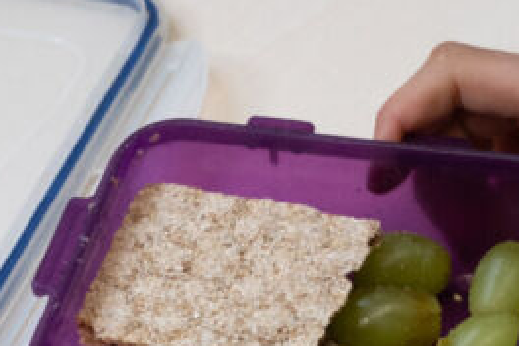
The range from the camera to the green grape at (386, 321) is 0.543 meters.
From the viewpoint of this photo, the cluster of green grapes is 0.543 meters away.
